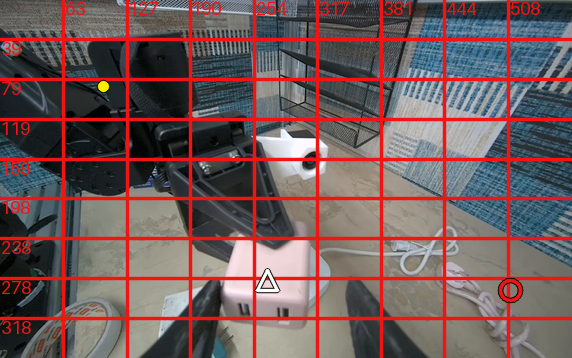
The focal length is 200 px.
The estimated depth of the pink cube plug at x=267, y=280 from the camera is 93 mm.
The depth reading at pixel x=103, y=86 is 156 mm.
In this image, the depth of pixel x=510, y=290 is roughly 342 mm.
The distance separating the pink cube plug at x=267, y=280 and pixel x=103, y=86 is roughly 183 mm.
